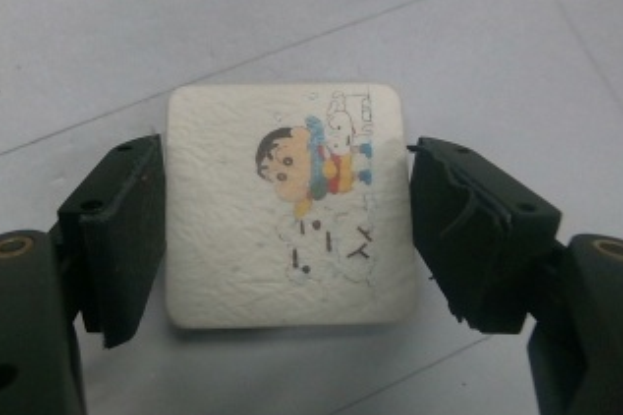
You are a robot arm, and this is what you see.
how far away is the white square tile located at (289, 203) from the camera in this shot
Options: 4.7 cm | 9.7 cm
9.7 cm
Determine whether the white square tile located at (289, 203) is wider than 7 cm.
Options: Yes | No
No
